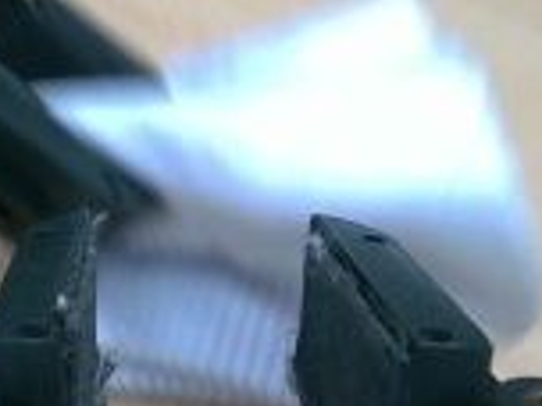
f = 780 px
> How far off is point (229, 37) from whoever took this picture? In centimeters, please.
It's roughly 22.6 cm from the lens.
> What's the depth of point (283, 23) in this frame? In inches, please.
The depth is 9.1 in.
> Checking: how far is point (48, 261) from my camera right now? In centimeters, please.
Approximately 8.2 cm.
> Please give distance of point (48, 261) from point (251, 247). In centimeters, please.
Approximately 6.0 cm.
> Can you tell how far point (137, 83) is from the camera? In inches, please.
Looks like 5.3 in.
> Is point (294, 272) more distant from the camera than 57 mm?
Yes
